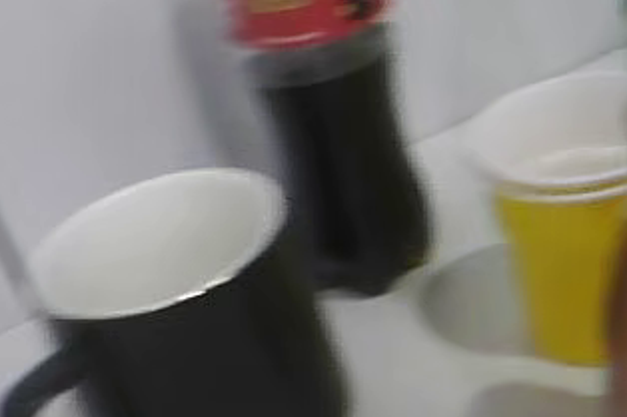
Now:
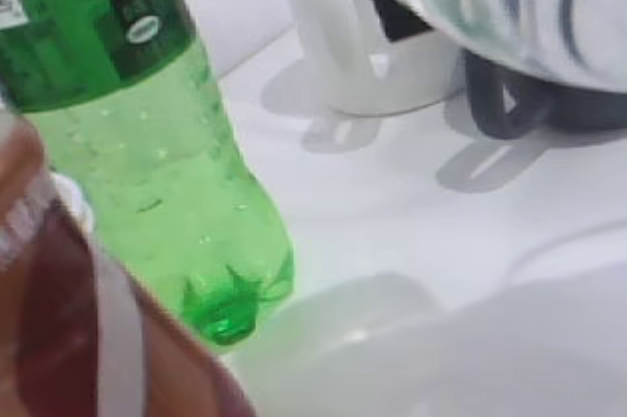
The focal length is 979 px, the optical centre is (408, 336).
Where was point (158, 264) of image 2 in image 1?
out of view
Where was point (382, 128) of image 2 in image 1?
out of view
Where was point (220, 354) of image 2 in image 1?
out of view
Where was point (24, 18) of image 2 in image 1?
out of view
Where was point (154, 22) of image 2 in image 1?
out of view
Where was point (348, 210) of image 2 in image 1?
out of view
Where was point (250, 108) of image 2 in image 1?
out of view
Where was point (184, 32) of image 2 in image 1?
out of view
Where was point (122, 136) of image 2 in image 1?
out of view
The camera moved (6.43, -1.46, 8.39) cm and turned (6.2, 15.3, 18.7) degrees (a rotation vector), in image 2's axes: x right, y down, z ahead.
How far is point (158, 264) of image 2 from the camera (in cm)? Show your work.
Same point in image 1: out of view, so can't triangulate
Depth by eye ≈ 31.3 cm
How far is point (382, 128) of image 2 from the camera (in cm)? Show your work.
Same point in image 1: out of view, so can't triangulate
Depth by eye ≈ 43.0 cm
